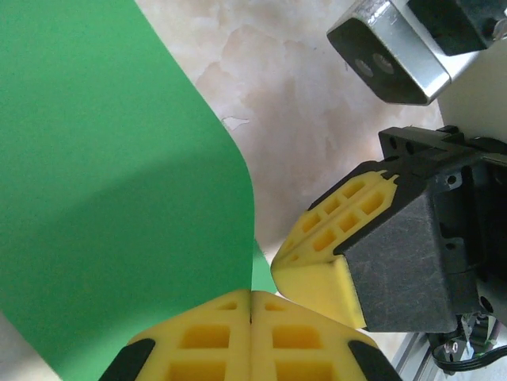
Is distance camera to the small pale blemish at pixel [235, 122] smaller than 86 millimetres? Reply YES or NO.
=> NO.
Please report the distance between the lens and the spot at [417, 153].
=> Approx. 125 millimetres.
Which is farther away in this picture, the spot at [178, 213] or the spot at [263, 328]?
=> The spot at [178, 213].
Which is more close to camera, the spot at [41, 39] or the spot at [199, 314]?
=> The spot at [199, 314].
